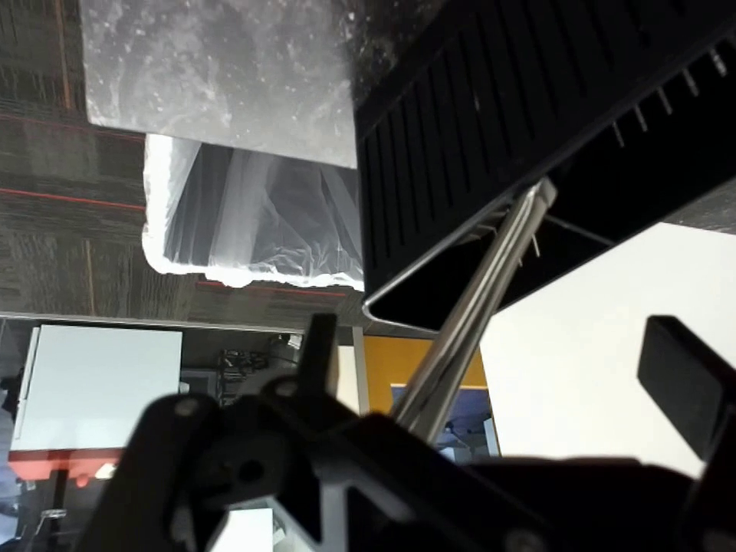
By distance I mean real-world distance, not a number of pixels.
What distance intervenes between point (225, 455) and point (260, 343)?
9.305 feet

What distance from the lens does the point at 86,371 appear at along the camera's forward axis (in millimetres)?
2397

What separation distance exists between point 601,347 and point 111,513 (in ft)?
2.595

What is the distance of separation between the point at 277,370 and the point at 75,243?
1.153 meters

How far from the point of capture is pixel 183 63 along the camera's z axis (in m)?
0.262

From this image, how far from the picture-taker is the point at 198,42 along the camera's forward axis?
0.254m

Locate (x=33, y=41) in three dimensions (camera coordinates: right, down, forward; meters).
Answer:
(-0.749, -0.526, 1.291)

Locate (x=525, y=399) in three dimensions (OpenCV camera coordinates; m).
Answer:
(0.263, 0.207, 0.929)

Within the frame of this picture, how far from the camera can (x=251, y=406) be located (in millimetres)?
116

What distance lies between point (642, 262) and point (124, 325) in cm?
234.6

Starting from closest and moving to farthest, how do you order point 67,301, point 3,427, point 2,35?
point 2,35 → point 67,301 → point 3,427

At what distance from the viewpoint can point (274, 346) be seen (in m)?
2.857

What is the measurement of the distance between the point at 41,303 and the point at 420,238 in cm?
251.0

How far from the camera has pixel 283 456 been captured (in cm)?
11.5

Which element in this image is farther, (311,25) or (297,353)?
(297,353)

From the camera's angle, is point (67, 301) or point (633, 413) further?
point (67, 301)

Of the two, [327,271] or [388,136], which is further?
[327,271]

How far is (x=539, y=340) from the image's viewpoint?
35.71 inches

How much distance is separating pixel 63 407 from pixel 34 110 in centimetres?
132.3

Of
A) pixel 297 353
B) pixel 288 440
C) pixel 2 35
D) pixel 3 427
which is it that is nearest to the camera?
pixel 288 440

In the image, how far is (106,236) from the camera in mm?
1969

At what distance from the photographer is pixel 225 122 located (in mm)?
295

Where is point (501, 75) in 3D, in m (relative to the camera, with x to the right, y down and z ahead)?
(0.048, -0.072, 0.200)
